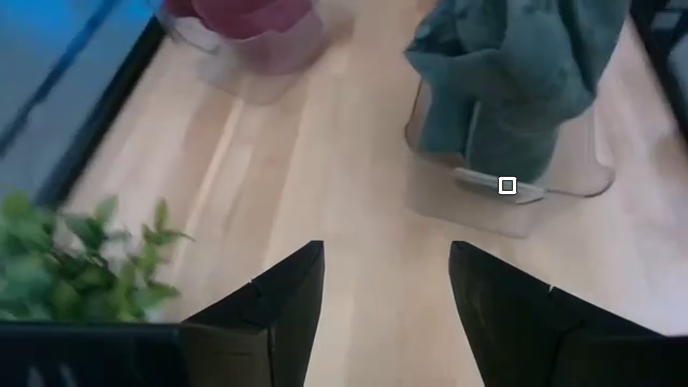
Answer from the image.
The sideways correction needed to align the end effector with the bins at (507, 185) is 155 mm right.
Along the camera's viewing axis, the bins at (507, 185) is 357 mm out.
